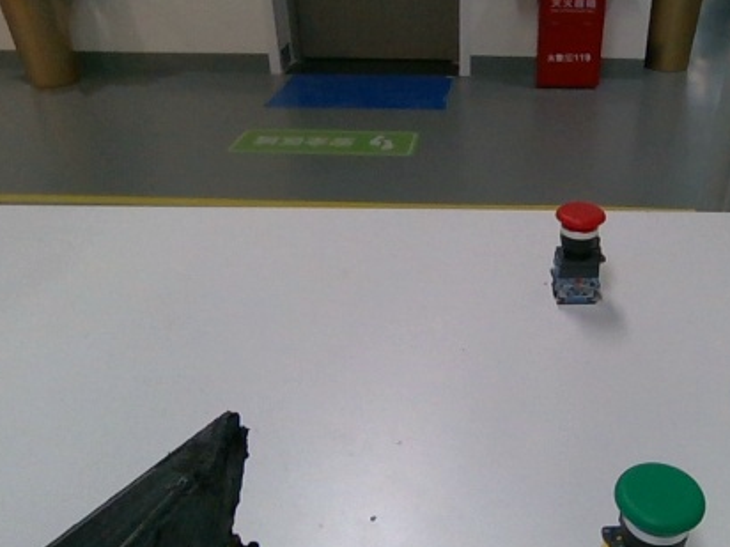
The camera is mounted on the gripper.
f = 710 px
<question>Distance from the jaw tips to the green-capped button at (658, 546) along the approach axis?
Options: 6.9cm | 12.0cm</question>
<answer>12.0cm</answer>
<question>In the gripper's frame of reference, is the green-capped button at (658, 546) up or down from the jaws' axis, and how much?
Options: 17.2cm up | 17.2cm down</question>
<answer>17.2cm down</answer>
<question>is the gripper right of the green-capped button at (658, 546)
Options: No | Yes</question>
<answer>No</answer>
